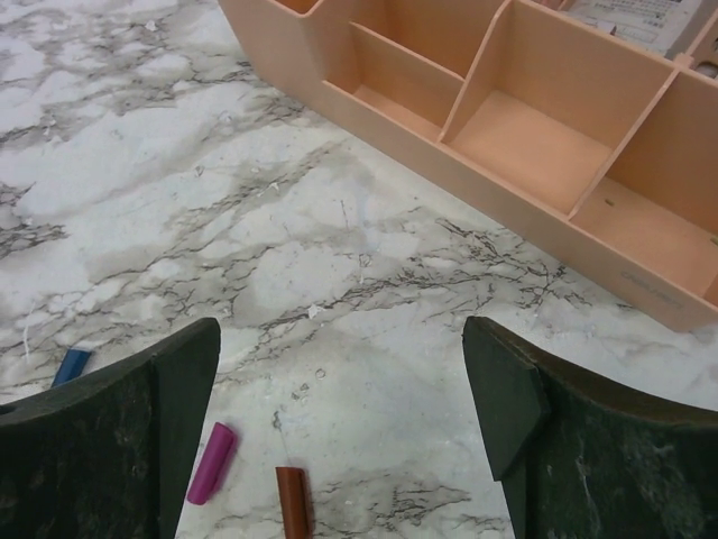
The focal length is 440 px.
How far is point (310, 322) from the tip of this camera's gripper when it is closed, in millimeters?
117

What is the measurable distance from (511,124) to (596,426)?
0.22 m

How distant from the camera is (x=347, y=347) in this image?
0.26 m

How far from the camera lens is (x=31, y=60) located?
364 millimetres

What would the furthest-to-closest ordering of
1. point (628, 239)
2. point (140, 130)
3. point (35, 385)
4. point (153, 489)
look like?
point (140, 130), point (35, 385), point (628, 239), point (153, 489)

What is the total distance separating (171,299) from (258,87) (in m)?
0.17

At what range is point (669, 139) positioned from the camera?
211mm

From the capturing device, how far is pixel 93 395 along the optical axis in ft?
0.27

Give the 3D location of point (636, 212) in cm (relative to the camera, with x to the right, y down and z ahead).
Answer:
(16.0, -3.4, 25.4)

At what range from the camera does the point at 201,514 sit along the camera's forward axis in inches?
9.42

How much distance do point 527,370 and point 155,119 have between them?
0.33 meters

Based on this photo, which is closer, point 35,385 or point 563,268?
point 563,268

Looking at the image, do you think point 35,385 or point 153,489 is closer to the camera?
point 153,489

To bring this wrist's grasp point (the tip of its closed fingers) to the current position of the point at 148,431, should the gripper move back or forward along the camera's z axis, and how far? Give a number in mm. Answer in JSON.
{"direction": "back", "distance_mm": 53}

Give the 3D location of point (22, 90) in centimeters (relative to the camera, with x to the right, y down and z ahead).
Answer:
(-27.5, -14.7, 35.5)

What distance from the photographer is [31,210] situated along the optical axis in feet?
1.04

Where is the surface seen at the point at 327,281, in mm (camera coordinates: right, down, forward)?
(-21, 6, 270)

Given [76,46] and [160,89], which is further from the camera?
[76,46]

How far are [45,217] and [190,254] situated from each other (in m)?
0.12

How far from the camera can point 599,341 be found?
0.781 ft

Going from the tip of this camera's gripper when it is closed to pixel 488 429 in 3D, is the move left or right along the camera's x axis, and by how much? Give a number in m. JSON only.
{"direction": "right", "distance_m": 0.042}

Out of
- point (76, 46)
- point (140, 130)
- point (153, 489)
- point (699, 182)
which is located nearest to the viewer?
point (153, 489)

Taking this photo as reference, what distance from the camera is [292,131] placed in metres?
0.31

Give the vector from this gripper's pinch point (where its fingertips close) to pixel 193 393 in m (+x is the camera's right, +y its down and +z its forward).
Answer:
(-0.040, 0.016, -0.026)

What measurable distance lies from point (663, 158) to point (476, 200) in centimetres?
9.6

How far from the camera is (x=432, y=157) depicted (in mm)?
252

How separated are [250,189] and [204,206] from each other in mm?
33
